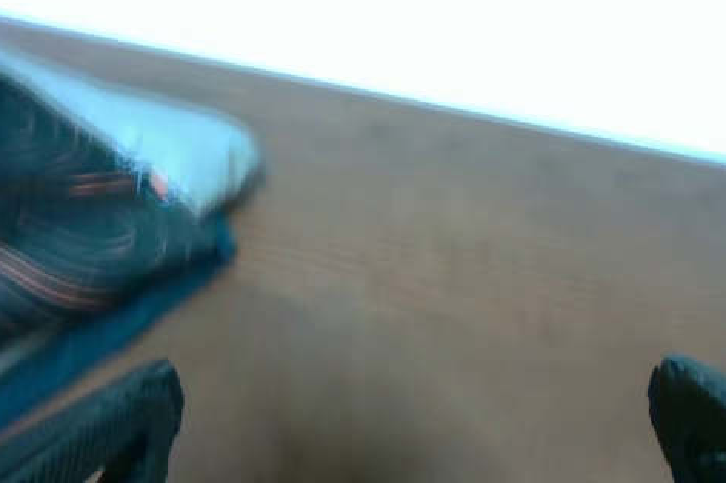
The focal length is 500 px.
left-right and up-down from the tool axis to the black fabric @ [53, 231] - Left: 17.9 cm; down: 4.6 cm.
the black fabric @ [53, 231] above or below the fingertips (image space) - Above.
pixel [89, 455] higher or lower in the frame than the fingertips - Lower.
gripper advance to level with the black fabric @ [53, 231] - 14.2 cm.
